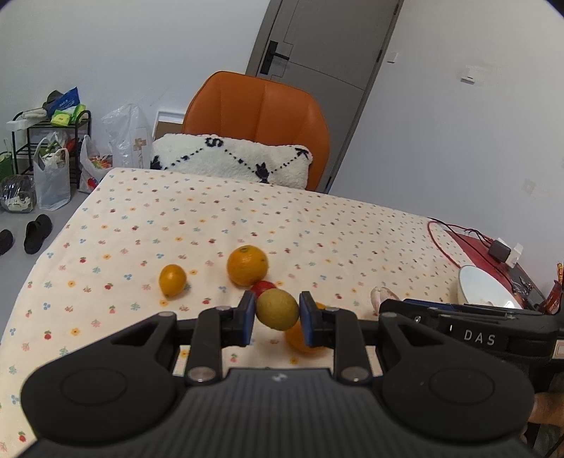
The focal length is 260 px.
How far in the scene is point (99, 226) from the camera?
0.242 m

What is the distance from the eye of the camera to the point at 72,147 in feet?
3.974

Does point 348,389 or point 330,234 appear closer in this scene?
point 348,389

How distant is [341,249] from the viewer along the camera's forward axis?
0.348m

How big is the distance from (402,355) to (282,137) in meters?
0.848

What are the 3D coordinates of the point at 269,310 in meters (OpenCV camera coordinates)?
(-0.005, 0.041, 0.140)

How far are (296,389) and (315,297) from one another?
0.211 metres

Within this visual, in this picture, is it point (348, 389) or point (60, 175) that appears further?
point (60, 175)

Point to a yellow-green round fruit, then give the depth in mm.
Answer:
(277, 307), 140 mm

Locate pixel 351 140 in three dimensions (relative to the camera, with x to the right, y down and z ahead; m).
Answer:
(0.557, -0.728, 1.860)

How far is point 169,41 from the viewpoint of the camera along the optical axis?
118.5cm

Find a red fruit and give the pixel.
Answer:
(263, 286)

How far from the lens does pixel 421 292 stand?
0.325 metres

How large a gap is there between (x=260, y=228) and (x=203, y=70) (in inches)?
60.21

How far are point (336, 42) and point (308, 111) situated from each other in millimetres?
1102

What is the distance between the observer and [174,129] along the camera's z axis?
1.505m

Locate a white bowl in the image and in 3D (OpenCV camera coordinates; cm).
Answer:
[483,289], at (35.9, 9.4, 35.0)

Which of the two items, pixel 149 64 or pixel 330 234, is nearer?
pixel 330 234

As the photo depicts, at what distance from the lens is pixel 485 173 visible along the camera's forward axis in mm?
842

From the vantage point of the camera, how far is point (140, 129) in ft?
4.269

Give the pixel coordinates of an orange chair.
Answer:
[261,113]

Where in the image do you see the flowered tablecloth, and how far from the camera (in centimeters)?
(212, 226), 30.6 centimeters

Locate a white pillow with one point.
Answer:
[233, 162]
